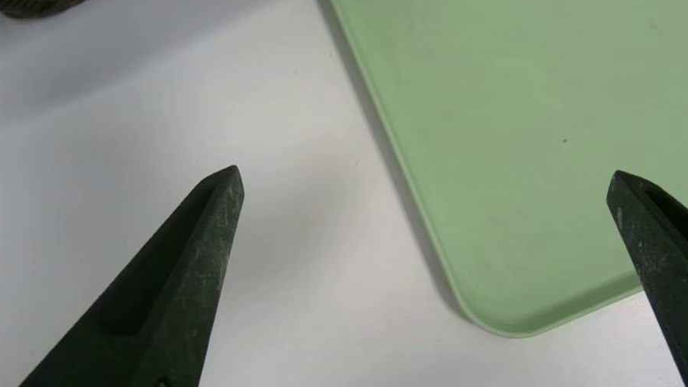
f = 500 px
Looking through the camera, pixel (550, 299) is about twenty-six centimetres away.
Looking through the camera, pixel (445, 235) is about twenty-seven centimetres away.
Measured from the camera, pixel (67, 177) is twenty-nine centimetres away.
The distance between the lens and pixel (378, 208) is twenty-seven centimetres.
